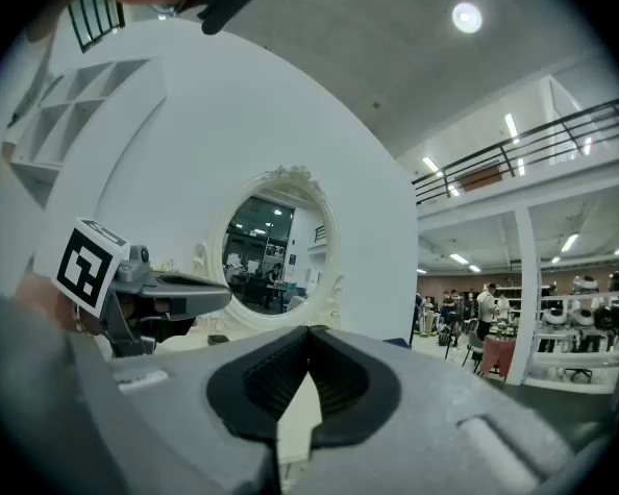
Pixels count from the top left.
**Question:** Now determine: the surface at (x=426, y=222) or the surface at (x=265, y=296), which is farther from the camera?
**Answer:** The surface at (x=426, y=222).

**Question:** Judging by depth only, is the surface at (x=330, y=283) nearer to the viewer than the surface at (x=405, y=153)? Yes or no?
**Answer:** Yes.

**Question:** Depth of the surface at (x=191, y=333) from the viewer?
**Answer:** About 44.5 cm.

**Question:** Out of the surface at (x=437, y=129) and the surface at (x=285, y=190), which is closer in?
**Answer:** The surface at (x=285, y=190).

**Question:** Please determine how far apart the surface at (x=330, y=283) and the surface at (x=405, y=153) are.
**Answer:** About 489.7 cm.

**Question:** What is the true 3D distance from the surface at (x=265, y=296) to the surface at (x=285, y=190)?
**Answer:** About 47.7 cm.

